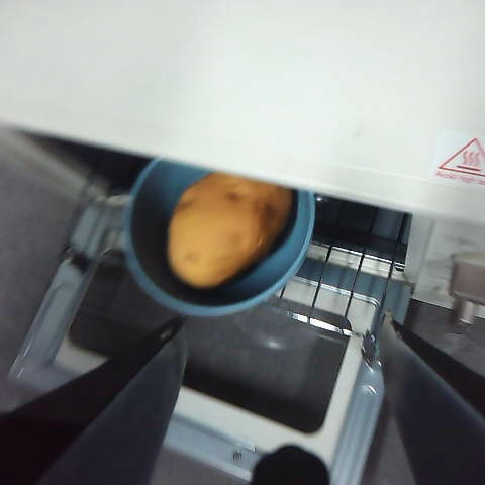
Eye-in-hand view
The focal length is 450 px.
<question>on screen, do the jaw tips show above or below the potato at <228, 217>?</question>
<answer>The jaw tips appear below the potato at <228, 217> in the photo.</answer>
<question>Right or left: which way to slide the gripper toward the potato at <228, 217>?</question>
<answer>left</answer>
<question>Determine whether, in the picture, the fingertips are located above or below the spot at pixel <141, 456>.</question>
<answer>The fingertips appear above the spot at pixel <141, 456> in the picture.</answer>
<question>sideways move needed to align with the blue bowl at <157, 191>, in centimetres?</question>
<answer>Approximately 8.1 centimeters to the left.</answer>
